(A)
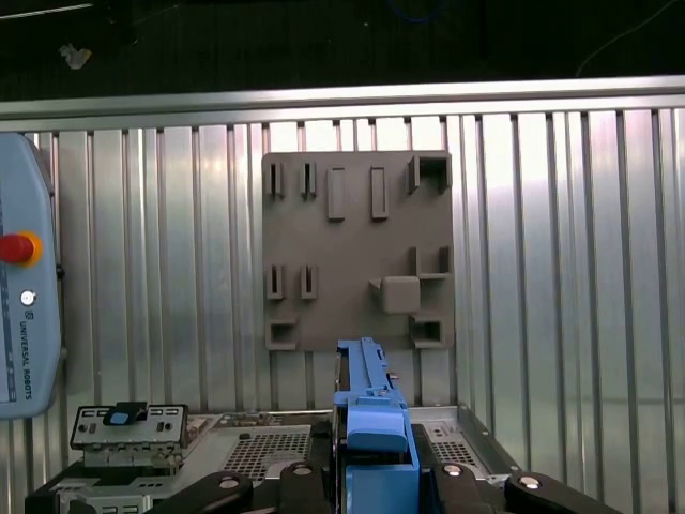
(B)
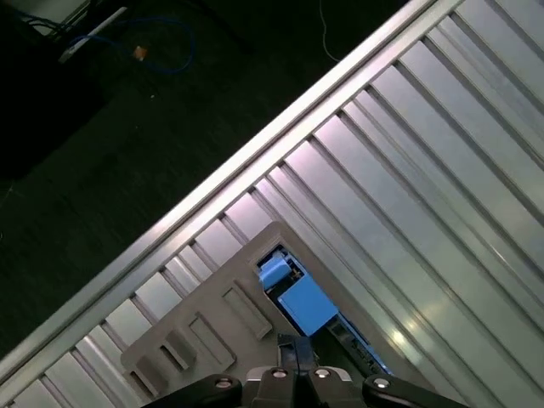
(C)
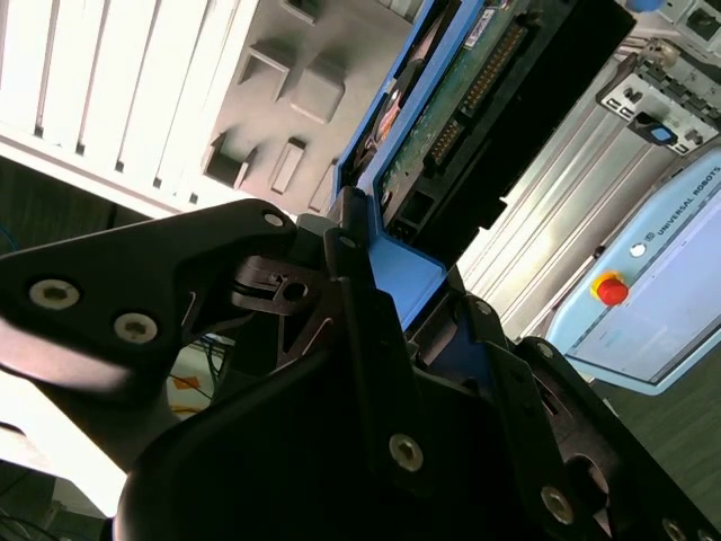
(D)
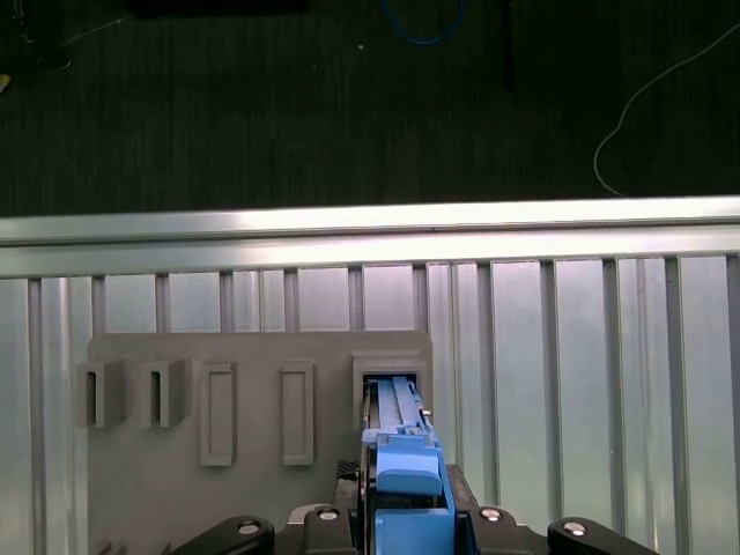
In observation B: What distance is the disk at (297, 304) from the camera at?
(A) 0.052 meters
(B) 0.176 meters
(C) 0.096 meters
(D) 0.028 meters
B
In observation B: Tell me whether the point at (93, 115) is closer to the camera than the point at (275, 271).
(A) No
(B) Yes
A
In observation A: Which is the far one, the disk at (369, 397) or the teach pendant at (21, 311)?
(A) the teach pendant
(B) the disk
A
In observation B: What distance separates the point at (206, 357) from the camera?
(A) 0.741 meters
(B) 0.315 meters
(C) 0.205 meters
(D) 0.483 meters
B
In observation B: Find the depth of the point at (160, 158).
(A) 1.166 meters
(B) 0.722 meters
A
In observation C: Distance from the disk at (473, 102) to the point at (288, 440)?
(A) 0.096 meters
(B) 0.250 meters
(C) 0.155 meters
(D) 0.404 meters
A
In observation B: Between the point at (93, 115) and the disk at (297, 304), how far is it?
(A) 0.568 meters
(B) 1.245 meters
B
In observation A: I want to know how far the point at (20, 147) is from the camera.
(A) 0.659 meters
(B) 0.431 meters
B
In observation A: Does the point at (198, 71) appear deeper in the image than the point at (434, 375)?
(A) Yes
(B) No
A
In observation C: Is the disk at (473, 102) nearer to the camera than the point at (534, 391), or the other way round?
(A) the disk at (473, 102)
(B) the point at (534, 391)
B
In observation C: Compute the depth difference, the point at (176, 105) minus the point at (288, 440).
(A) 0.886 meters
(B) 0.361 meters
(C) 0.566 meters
B
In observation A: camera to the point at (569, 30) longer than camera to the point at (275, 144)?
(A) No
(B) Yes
B
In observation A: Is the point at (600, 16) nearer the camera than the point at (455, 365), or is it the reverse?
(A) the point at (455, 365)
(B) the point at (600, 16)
A
